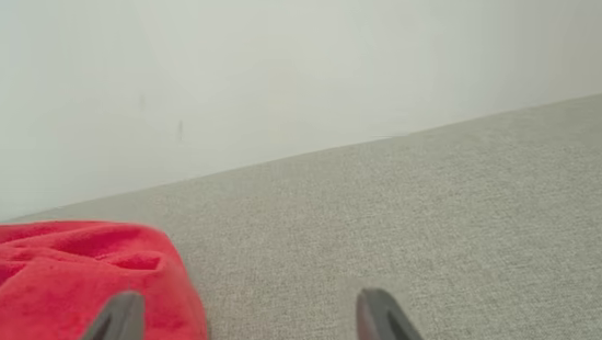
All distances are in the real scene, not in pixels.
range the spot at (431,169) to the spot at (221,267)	166 millimeters
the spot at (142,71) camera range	608 millimeters
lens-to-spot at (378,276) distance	272 millimeters
